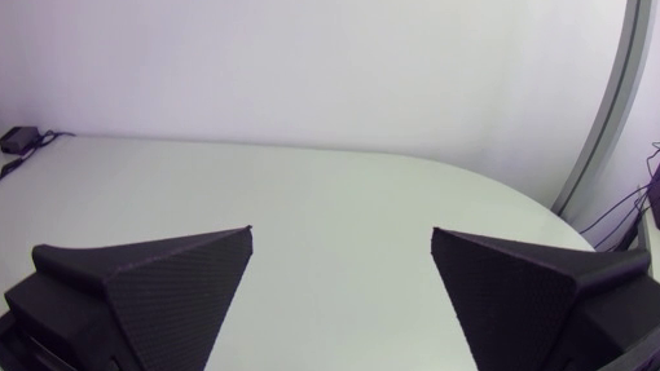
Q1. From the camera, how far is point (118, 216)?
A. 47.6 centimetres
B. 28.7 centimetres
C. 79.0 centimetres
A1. A

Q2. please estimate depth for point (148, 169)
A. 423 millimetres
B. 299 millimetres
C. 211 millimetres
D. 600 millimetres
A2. D

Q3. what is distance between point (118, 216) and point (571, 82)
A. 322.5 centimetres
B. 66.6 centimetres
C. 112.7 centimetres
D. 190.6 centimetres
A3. C

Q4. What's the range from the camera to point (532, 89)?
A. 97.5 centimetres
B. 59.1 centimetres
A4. B

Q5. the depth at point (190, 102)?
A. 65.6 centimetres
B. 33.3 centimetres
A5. A

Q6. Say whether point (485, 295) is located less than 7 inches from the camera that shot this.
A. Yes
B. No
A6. A

